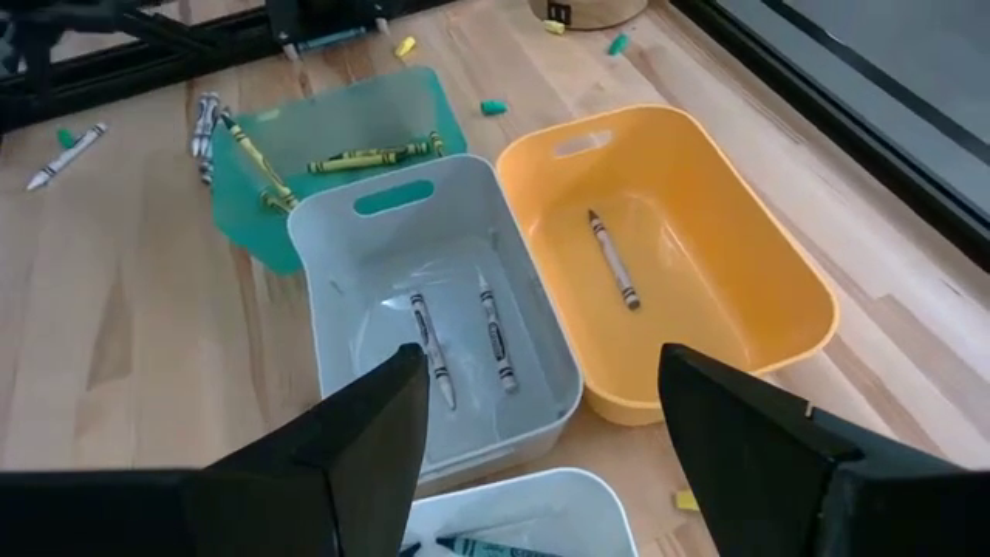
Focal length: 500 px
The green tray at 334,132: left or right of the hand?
left
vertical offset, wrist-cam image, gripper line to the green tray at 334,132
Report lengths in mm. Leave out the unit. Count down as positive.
-21
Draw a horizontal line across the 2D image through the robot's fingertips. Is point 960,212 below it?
no
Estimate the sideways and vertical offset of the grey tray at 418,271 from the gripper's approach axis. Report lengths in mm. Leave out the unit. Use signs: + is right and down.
-77, 75
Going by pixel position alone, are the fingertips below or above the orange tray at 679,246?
below
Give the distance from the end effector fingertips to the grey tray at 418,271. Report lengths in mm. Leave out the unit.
286
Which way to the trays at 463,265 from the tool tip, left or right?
left
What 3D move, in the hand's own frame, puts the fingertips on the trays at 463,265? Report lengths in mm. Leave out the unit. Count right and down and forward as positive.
-43, 71, 268
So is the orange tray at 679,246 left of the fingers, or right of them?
right
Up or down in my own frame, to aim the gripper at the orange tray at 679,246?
down
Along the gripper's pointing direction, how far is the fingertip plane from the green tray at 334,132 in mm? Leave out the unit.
364
